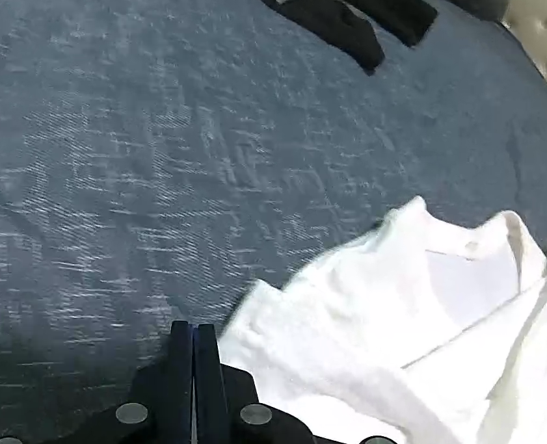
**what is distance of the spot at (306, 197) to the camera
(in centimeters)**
21.2

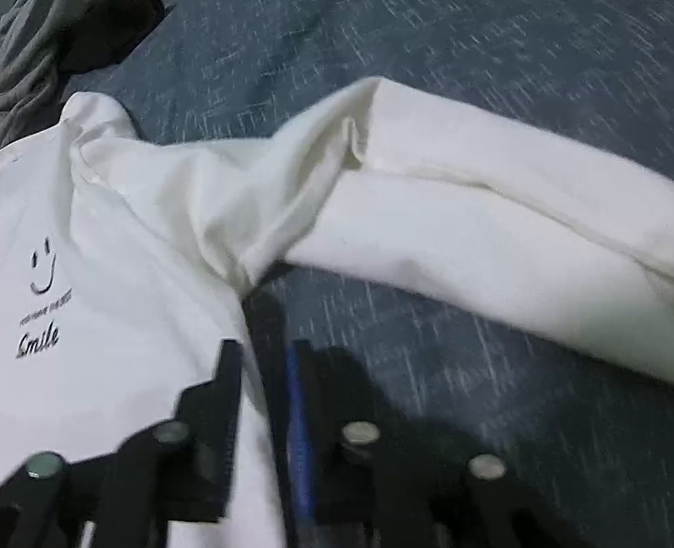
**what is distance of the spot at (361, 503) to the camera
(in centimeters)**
7.1

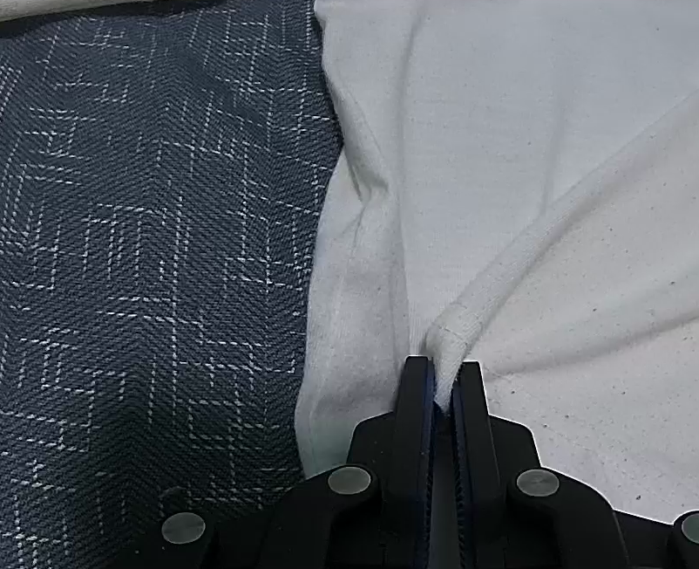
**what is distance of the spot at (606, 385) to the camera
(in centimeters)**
12.3

